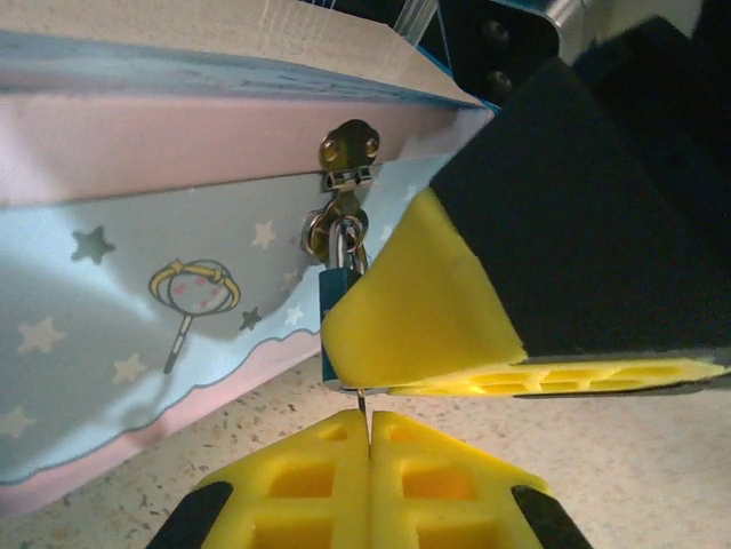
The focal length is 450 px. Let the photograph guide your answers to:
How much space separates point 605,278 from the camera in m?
0.06

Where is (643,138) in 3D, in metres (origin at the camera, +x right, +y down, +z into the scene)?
(0.037, -0.018, 0.058)

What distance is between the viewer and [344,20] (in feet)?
2.08

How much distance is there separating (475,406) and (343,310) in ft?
0.52

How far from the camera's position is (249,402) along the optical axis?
0.562 feet

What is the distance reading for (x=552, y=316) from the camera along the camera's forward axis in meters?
0.06

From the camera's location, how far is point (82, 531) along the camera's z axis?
0.403 ft

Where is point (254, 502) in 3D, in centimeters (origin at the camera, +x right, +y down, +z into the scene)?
(-1.5, 3.1, 6.0)

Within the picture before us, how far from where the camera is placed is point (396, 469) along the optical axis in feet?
0.23

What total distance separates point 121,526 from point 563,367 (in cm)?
13.1

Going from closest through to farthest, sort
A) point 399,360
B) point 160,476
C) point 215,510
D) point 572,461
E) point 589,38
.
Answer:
point 215,510 < point 399,360 < point 589,38 < point 160,476 < point 572,461

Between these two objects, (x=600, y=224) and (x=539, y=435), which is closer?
(x=600, y=224)

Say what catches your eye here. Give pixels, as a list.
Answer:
- key (361,404)

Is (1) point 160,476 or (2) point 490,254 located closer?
(2) point 490,254

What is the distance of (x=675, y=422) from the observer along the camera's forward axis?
0.991 feet

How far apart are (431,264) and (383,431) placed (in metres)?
0.03

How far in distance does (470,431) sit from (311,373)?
0.08 meters

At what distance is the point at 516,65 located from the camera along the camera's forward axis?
133mm
